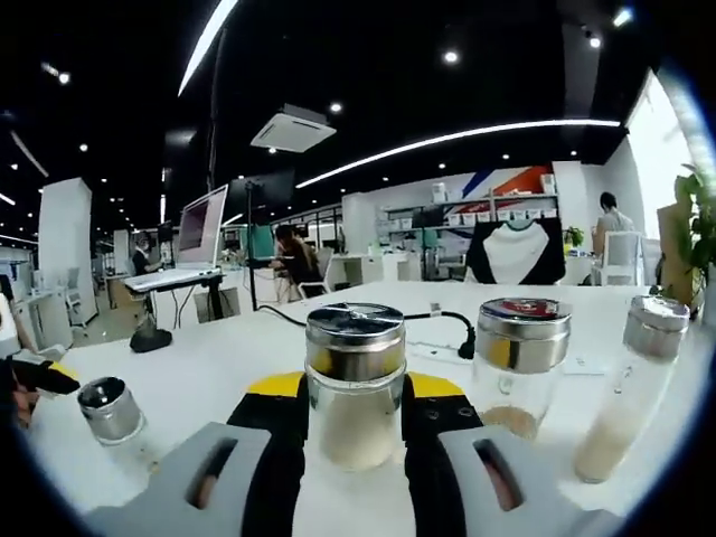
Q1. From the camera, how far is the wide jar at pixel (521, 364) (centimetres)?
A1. 8.0

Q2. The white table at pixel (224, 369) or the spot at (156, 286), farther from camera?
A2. spot at (156, 286)

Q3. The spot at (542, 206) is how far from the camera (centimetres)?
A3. 333.5

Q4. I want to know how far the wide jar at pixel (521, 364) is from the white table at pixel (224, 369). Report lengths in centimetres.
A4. 34.2

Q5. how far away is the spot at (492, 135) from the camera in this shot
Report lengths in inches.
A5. 131.0

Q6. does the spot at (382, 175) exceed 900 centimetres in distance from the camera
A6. no

